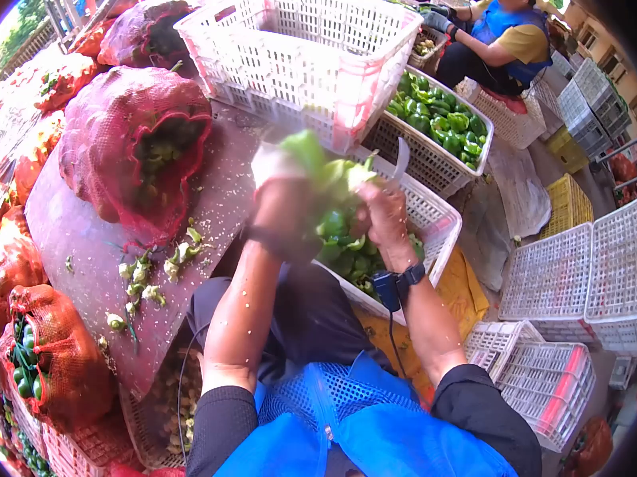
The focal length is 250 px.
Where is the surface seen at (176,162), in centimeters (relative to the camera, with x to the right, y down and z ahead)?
(-38.0, -20.8, 55.8)

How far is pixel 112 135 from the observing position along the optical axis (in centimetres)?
33.2

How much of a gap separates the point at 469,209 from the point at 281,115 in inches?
32.77

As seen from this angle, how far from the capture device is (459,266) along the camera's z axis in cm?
84.3

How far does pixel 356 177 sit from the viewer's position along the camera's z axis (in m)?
0.345

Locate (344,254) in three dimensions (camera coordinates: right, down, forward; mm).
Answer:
(69, 43, 642)

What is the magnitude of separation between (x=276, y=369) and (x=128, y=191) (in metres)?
0.487

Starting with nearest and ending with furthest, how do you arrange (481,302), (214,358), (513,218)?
1. (214,358)
2. (481,302)
3. (513,218)

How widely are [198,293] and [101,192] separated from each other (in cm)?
31.5

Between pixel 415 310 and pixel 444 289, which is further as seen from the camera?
pixel 444 289

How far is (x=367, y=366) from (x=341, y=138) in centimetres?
45.7

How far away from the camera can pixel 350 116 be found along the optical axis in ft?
1.420

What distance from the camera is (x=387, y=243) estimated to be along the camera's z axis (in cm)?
37.8

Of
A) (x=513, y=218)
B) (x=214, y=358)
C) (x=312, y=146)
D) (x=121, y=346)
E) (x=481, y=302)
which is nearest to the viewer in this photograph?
(x=214, y=358)

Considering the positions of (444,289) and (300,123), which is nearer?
(300,123)

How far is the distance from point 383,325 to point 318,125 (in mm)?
658

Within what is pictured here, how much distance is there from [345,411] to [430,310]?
0.688ft

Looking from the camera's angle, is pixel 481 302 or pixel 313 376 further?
pixel 481 302

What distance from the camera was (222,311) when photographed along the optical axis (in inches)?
11.73

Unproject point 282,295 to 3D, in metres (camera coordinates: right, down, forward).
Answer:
(-0.057, 0.092, 0.382)

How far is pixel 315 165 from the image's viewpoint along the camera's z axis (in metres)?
0.330

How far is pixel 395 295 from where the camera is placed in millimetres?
370

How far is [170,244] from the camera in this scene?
507 mm
